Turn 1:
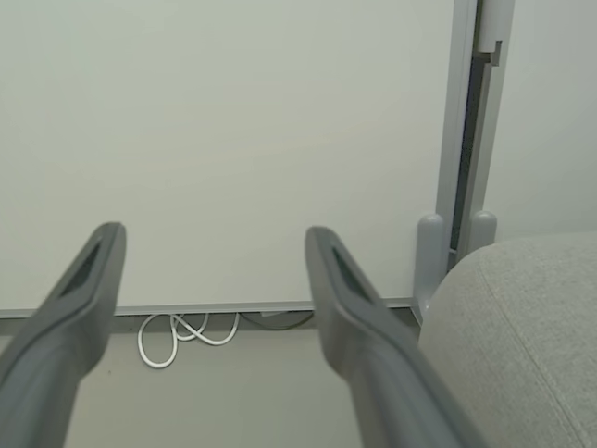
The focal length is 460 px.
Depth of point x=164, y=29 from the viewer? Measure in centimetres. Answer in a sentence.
The estimated depth of point x=164, y=29 from the camera is 61.5 cm.
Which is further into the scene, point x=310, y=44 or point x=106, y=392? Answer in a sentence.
Of point x=310, y=44 and point x=106, y=392, the more distant from the viewpoint is point x=106, y=392.
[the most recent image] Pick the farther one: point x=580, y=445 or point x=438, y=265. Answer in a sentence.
Depth comparison of point x=580, y=445 and point x=438, y=265: the farther is point x=438, y=265.
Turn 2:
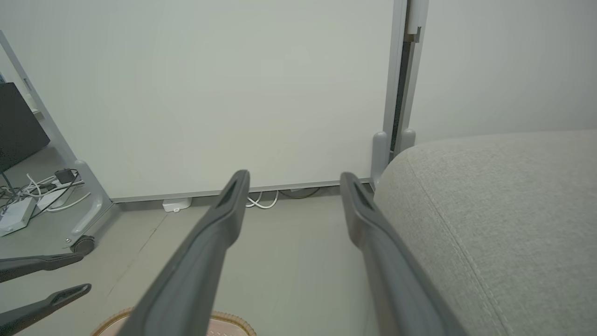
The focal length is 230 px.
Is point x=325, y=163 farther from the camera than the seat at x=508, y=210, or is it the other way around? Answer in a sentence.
Out of point x=325, y=163 and the seat at x=508, y=210, the one further from the camera is point x=325, y=163.
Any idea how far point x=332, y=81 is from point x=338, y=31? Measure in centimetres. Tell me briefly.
Straight-line distance, point x=332, y=81 to point x=338, y=31: 11.3 cm.
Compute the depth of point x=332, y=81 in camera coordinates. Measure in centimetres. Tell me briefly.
Measured from the camera, point x=332, y=81 is 58.3 cm away.
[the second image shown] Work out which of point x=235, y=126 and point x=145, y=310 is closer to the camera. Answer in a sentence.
Of point x=235, y=126 and point x=145, y=310, the lower depth value goes to point x=145, y=310.
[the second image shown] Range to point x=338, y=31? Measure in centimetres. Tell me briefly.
The image puts point x=338, y=31 at a depth of 52.2 cm.
